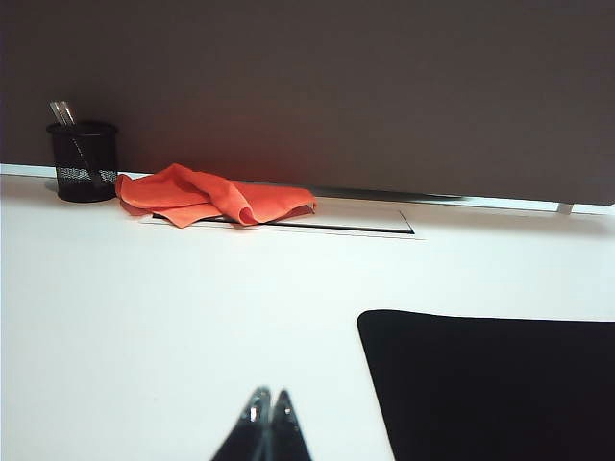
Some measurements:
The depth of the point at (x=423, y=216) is 711 mm.
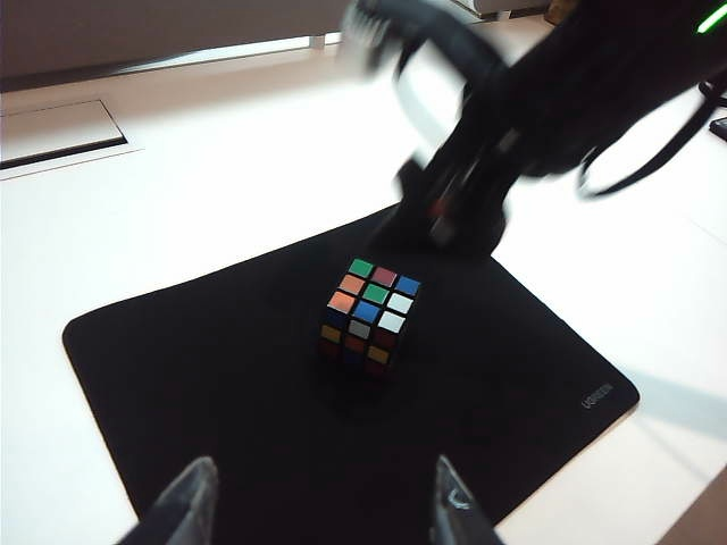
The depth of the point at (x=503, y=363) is 426 mm.
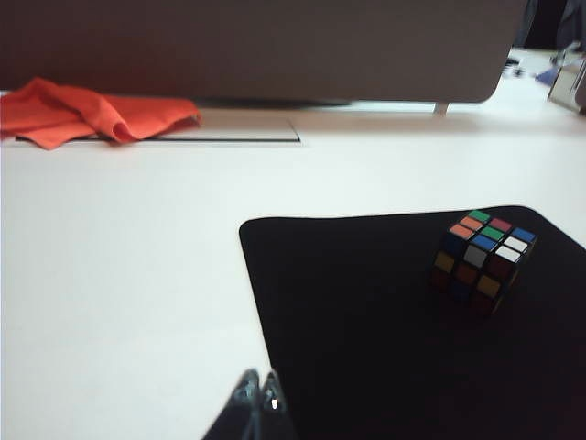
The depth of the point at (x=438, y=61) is 737 mm.
